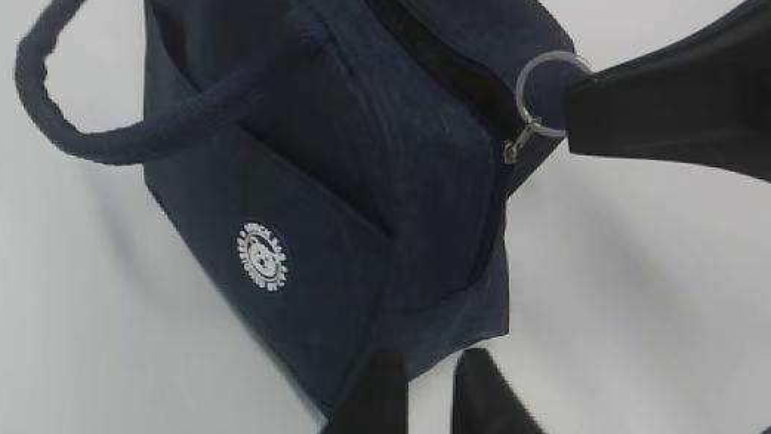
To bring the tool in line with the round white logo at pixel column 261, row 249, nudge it left.
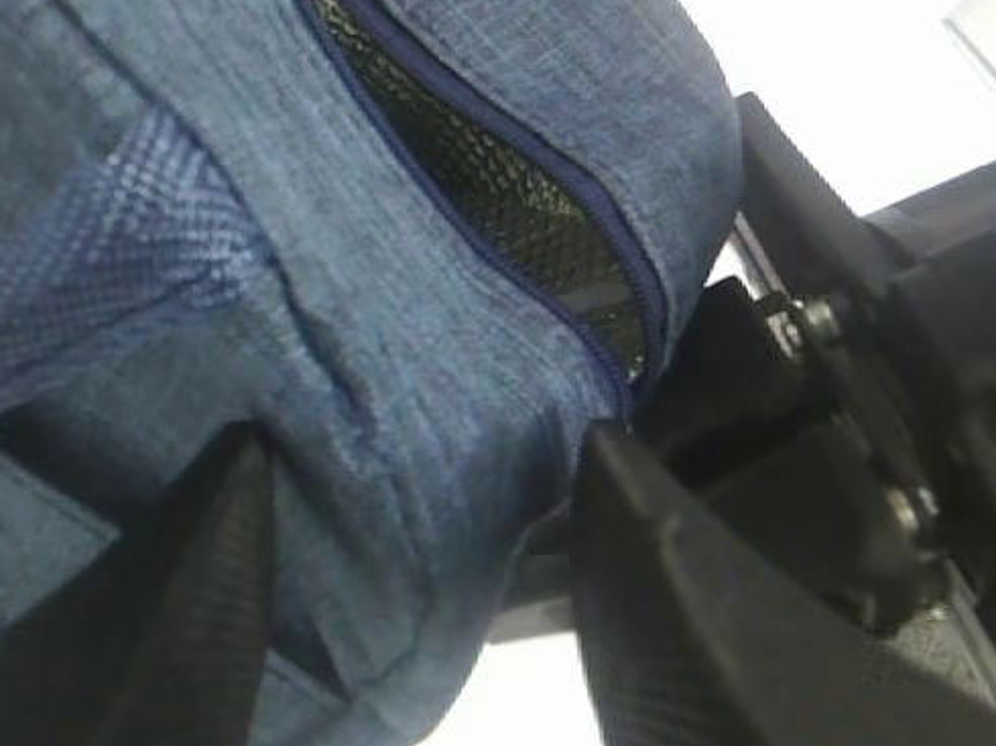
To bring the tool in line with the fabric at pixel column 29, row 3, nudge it left.
